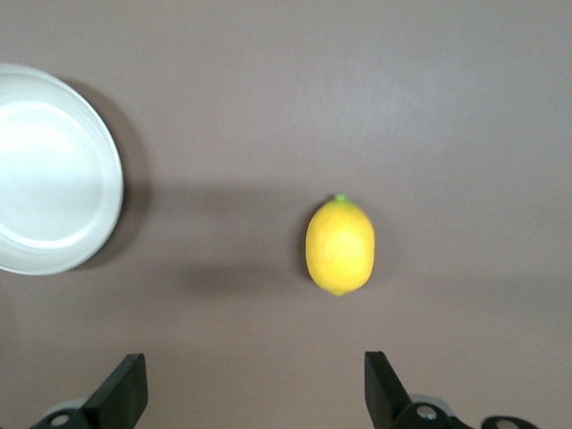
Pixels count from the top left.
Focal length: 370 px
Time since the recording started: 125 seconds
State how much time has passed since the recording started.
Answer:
125 seconds have passed since the recording started.
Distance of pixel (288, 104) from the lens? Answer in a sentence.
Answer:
Pixel (288, 104) sits about 35.5 cm away.
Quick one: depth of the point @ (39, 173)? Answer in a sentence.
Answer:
I'd estimate 36.9 cm.
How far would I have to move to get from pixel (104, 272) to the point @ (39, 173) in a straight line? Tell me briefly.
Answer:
Estimated: 11.9 cm.
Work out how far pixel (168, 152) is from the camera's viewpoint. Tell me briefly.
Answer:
Depth: 36.6 cm.
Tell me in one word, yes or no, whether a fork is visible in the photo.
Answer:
No
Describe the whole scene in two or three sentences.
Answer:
A yellow lemon, or a model of one, lies on a plain greyish-brown surface, with a white plate partly cut off at the left edge. Two black gripper fingers reach in from the bottom of the view, and soft shadows fall across the surface.
